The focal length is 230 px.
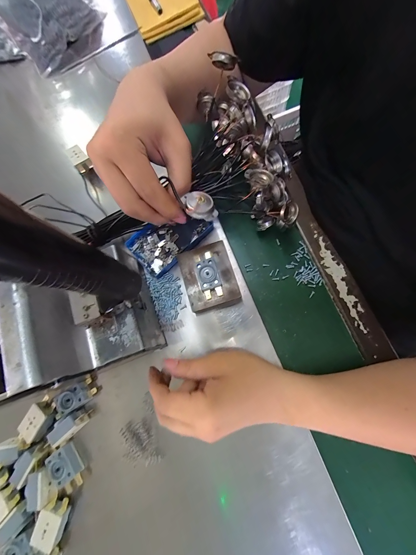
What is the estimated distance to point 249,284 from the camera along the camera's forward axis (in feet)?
1.067

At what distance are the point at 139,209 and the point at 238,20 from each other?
268mm

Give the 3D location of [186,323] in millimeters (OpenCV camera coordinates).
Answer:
(-28, 61, 302)

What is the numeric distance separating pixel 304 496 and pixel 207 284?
256mm

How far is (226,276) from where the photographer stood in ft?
0.928

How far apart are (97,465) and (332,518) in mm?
280

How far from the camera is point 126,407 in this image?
297 mm

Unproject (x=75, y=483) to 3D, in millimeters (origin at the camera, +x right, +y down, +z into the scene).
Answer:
(-161, 251, 275)

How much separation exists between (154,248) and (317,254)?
0.234 metres

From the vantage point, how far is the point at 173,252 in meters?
0.320

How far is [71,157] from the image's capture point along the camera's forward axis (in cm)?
35.0

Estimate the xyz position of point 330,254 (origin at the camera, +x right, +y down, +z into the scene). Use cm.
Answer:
(17.4, -3.3, 32.0)

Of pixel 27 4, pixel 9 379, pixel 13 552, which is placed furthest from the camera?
pixel 27 4

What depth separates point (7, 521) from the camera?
10.29 inches

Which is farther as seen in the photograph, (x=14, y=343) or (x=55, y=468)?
(x=55, y=468)

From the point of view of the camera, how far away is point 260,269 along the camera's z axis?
32.8 centimetres

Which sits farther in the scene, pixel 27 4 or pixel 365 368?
pixel 27 4

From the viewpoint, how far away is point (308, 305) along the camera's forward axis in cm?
31.1

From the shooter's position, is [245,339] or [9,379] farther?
[245,339]

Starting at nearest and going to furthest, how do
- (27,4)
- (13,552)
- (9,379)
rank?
(9,379)
(13,552)
(27,4)

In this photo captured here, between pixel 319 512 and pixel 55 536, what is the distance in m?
0.295

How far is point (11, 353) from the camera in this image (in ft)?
0.561
